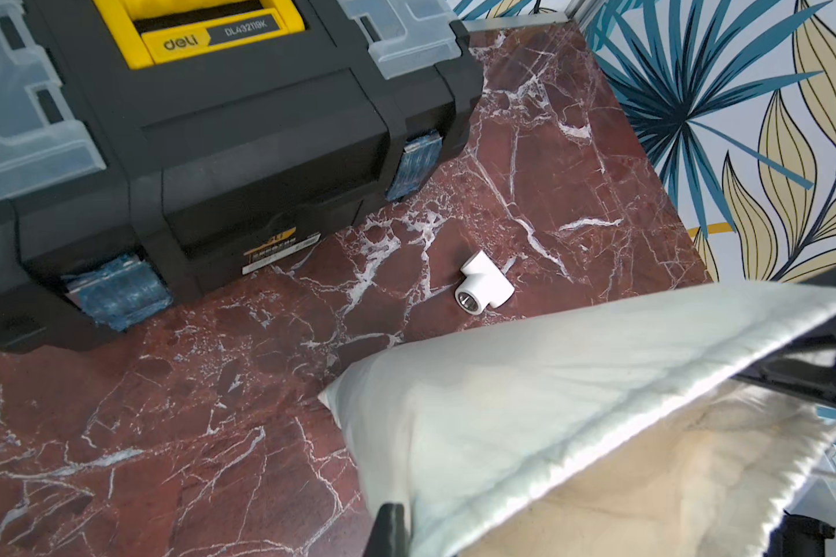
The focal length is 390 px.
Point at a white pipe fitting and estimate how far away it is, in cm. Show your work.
Pixel: (485, 288)
Edges: (459, 305), (499, 270)
Span in pixels = √((499 − 459)² + (305 − 270)²) = 53 px
Physical span ≈ 6.2 cm
Depth = focal length × physical span / span in pixels = 390 × 6.2 / 53 = 45.6 cm
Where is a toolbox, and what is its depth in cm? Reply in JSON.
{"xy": [124, 124], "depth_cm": 22.5}
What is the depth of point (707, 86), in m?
0.61
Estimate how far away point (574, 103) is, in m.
0.65
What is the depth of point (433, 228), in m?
0.49
